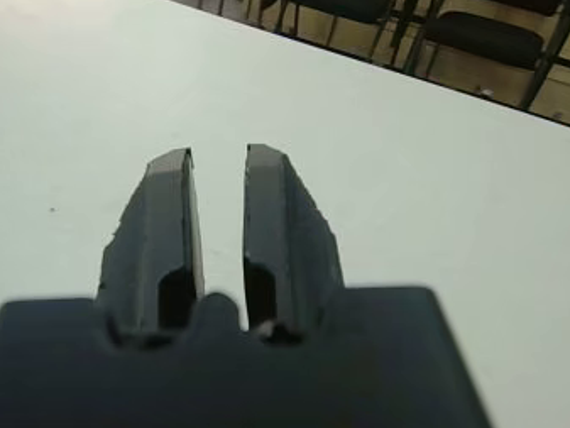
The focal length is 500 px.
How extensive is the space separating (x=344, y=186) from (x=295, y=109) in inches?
4.94

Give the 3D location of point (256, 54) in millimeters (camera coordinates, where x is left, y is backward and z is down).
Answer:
(32, -561, -181)

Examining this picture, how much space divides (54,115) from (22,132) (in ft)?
0.11

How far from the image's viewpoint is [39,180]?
30.2cm

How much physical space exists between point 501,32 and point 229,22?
2112 mm

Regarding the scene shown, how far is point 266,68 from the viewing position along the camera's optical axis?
1.743 ft

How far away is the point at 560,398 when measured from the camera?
26.0 centimetres

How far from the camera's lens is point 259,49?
574 mm

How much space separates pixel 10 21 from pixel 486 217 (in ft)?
1.65

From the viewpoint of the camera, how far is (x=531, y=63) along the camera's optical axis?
2.26 m

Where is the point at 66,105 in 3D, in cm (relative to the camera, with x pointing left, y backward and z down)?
(17.6, -38.5, -8.7)

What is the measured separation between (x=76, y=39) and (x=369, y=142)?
321 millimetres

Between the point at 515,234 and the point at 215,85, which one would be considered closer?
the point at 515,234

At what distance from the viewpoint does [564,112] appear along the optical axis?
271.7 centimetres

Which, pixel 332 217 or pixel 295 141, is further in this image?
pixel 295 141

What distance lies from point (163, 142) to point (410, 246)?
190 millimetres

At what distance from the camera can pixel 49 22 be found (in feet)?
1.71

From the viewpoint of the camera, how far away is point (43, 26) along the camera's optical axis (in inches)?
20.16

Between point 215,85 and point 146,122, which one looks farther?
point 215,85

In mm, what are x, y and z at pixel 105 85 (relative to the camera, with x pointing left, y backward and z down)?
(160, -428, -115)

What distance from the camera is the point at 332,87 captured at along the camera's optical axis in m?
0.52
